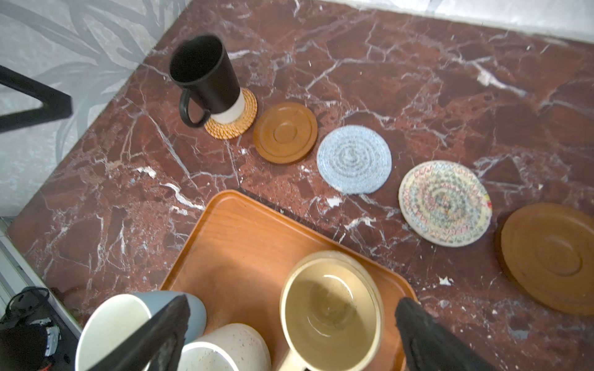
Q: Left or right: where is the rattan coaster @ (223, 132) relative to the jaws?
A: It's left for the rattan coaster @ (223, 132).
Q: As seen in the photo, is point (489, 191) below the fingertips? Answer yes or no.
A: No.
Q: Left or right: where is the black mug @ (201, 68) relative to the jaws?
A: It's left for the black mug @ (201, 68).
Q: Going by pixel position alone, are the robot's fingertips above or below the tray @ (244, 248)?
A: In the picture, the robot's fingertips are below the tray @ (244, 248).
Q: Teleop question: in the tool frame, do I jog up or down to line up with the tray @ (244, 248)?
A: To aim directly at the tray @ (244, 248), the end effector must shift, in its own frame, down.
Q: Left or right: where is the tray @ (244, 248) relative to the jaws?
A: It's left for the tray @ (244, 248).
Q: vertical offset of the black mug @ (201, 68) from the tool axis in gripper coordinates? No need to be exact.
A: For the arm to point straight at the black mug @ (201, 68), its up/down shift in the gripper's own frame is 10 centimetres up.
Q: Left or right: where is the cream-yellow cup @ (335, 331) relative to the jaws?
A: It's right for the cream-yellow cup @ (335, 331).
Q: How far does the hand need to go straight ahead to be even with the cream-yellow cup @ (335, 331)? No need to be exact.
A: Approximately 7 centimetres.
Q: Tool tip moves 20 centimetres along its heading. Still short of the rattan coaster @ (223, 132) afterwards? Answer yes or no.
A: Yes.
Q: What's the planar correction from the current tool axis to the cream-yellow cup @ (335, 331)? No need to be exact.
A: The gripper should go 5 centimetres right and 14 centimetres down.
